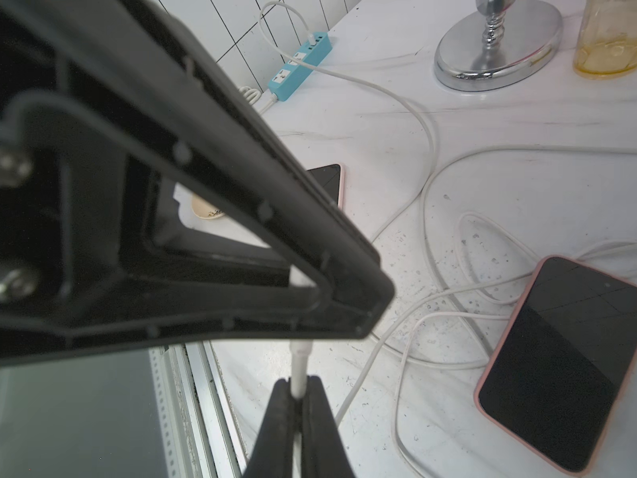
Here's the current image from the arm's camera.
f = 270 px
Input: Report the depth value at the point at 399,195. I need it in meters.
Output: 0.375
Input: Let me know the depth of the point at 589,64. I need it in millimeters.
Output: 340
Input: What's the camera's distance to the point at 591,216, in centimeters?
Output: 28.2
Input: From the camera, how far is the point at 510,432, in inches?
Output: 8.9
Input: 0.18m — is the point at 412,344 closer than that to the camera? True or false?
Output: false
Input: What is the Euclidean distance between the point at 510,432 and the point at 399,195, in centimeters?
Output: 25.3
